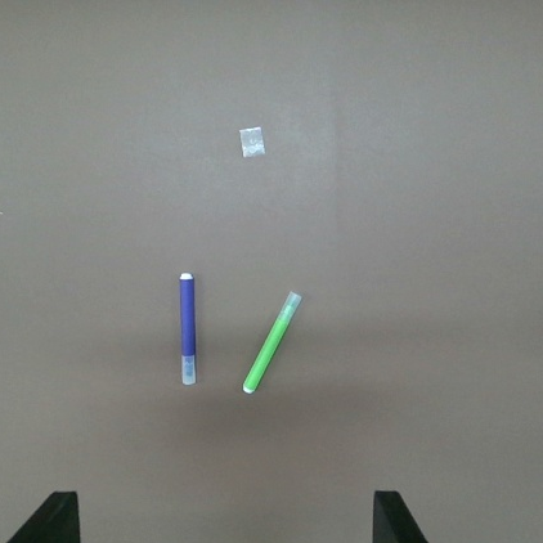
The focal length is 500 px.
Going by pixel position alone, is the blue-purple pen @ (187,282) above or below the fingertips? Above.
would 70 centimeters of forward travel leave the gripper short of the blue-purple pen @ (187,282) No.
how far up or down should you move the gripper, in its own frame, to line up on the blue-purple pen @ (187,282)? Up 6.3 centimeters.
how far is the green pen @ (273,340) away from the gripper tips ~42.2 centimeters.
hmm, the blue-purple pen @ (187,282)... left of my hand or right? Left.
